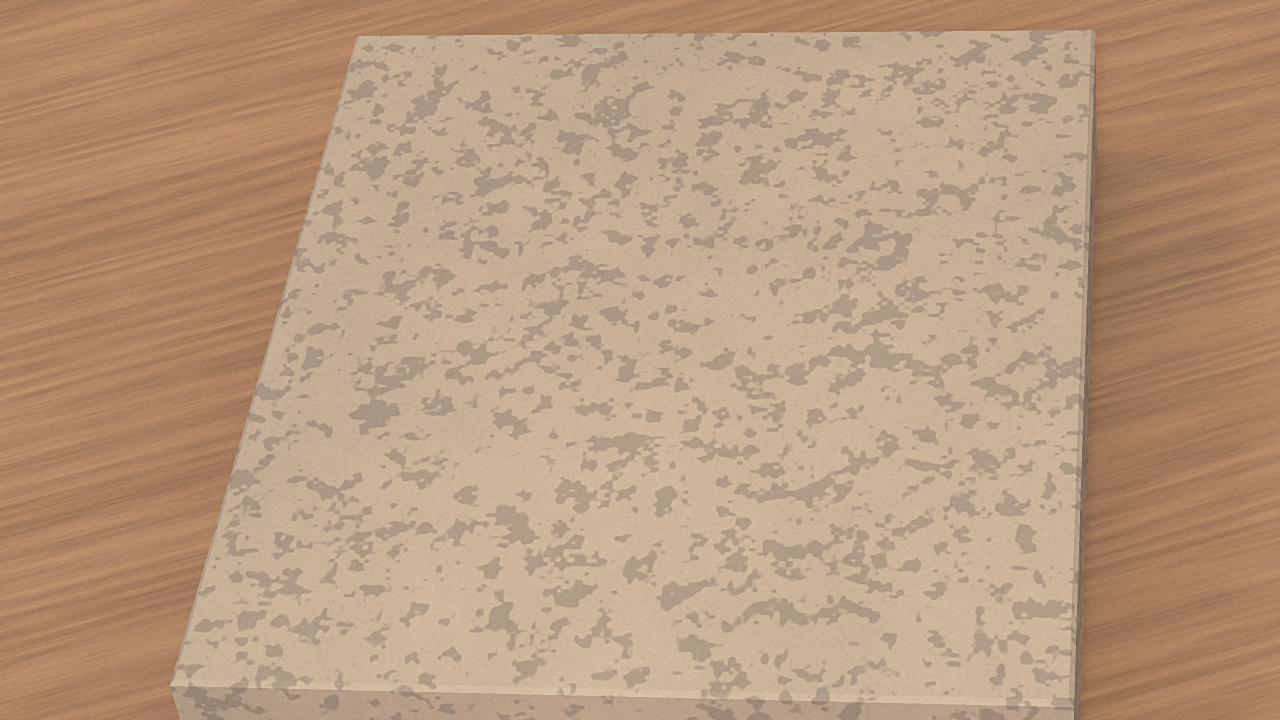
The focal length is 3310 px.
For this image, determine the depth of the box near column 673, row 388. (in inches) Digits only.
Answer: 21.9
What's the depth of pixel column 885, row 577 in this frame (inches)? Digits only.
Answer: 20.5
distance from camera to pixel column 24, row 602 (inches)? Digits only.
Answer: 22.8
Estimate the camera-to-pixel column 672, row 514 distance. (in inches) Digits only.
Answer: 21.1
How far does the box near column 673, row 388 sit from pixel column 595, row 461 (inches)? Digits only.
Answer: 0.8
